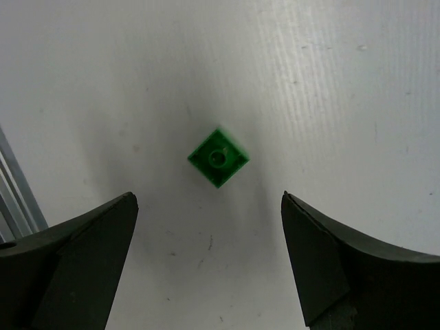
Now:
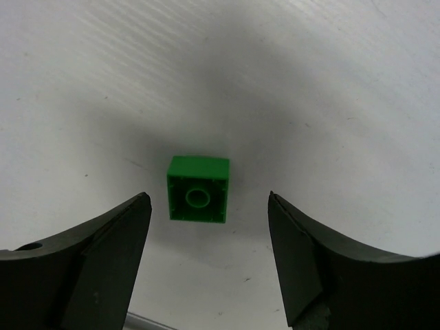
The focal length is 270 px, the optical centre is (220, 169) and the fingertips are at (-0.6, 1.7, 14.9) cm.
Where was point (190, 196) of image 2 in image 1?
[211, 157]
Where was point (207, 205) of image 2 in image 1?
[224, 165]
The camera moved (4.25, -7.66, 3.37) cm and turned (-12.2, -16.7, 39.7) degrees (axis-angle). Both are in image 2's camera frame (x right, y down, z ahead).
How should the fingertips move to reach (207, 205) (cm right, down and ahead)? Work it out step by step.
In image 1: (224, 165)
Lens distortion: small
Corrected for the turn = (224, 165) rotated by (12.2, 16.7, -39.7) degrees = (276, 80)
Parallax in y = 80 - 205 = -125 px
Pixels from centre = 80 - 169 = -89 px
Depth = (focal length * move down - pixels from centre * move ahead) / parallax = (270 * (-7.66) - (-89) * 3.37) / (-125) = (-2068.2 - (-299.93)) / (-125) = -1768.27 / (-125) = 14.1 cm
Right of the camera = (x - centre x) * depth / focal length = (207 - 220) * 14.1 / 270 = -0.7 cm
Down from the camera = (y - centre y) * depth / focal length = (205 - 169) * 14.1 / 270 = 1.9 cm
From the fingertips = (right, down, depth) - fingertips = (-0.7, 1.9, 14.1) - (-0.6, 1.7, 14.9) = (-0.1, 0.2, -0.8) cm
Would closing now pinch that exact spot? yes
